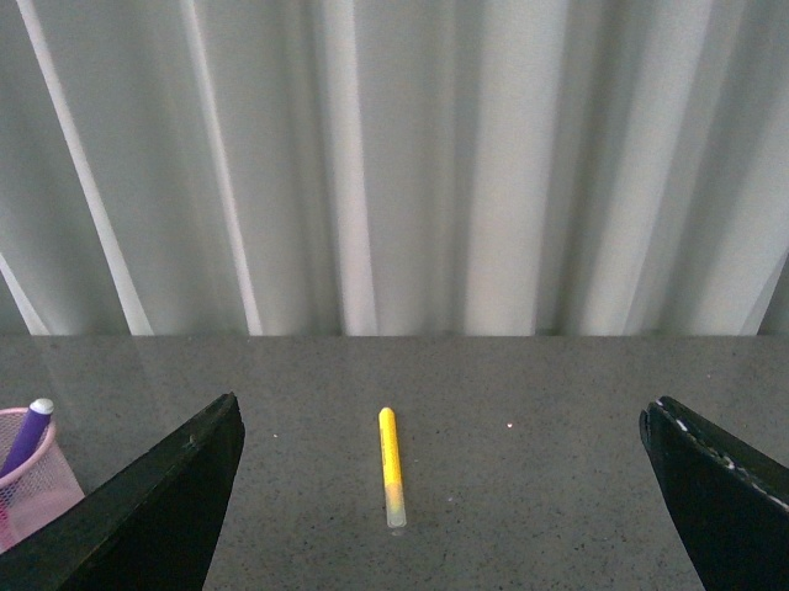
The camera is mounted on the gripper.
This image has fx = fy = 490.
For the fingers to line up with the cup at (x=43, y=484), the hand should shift 0.270 meters left.
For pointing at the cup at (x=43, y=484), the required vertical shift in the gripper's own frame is down.
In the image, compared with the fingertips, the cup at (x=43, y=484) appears lower.
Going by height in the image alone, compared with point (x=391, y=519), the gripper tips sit higher.
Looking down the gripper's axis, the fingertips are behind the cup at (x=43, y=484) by 0.168 meters.
